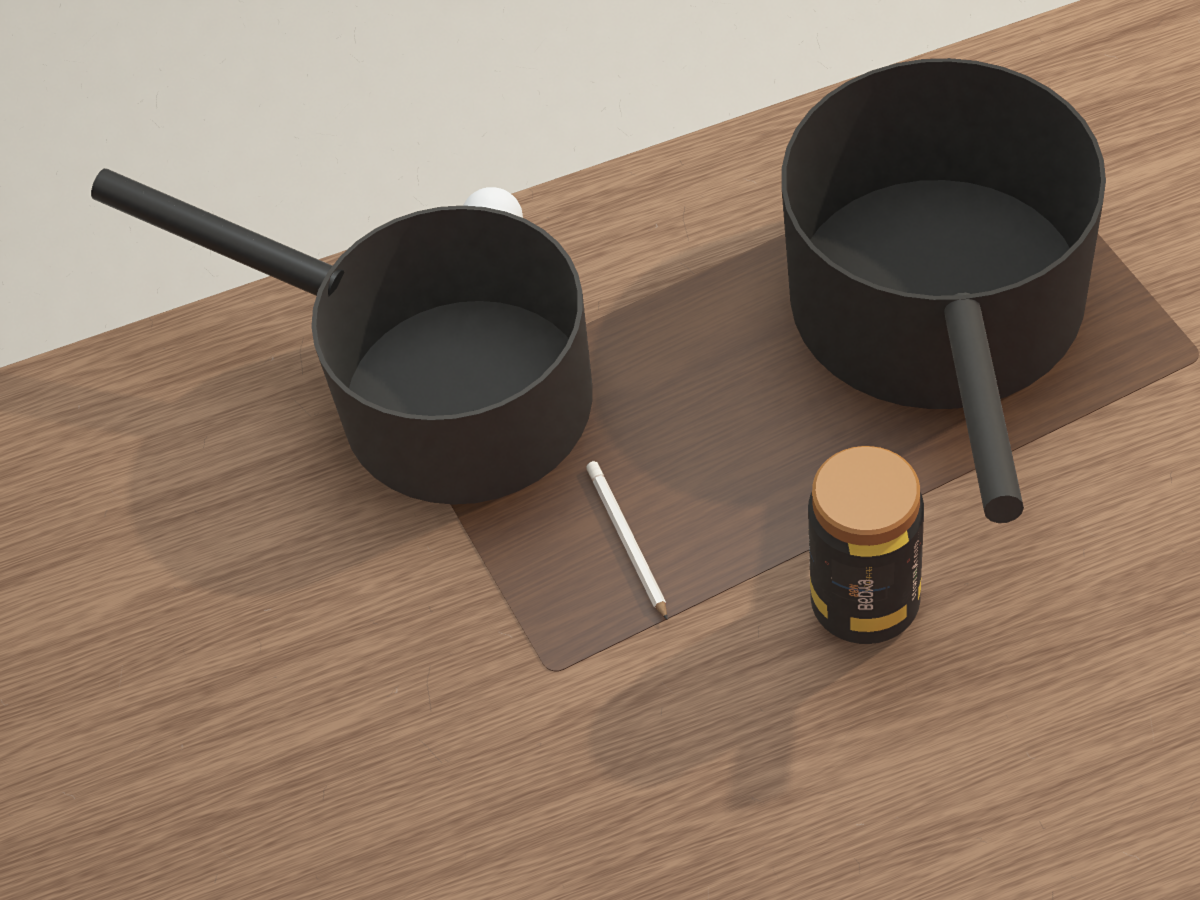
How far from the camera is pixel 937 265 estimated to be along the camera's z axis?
5.124ft

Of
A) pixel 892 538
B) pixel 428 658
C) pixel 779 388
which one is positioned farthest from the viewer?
pixel 779 388

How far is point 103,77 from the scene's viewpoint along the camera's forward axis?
2776mm

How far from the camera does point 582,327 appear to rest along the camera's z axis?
4.778 feet

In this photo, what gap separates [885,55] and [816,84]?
0.293 ft

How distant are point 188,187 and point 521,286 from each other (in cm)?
119.9

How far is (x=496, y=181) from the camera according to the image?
262.5cm

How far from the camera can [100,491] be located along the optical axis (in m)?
1.52

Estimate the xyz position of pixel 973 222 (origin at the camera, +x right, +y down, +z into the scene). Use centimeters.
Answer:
(25.1, -15.3, 158.0)

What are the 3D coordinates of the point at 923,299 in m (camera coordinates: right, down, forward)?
(0.194, -0.090, 1.407)

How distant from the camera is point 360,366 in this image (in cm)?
155.6

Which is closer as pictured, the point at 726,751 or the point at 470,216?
the point at 726,751

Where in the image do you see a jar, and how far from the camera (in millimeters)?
[865,544], 1316 millimeters

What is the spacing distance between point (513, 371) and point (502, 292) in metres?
0.06

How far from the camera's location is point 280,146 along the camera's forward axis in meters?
2.69

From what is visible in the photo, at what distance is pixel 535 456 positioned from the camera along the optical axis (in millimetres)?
1473

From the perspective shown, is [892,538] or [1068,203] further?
[1068,203]

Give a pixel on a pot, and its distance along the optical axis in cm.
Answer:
[428, 339], 156.4 cm

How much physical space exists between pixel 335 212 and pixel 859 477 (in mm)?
1394
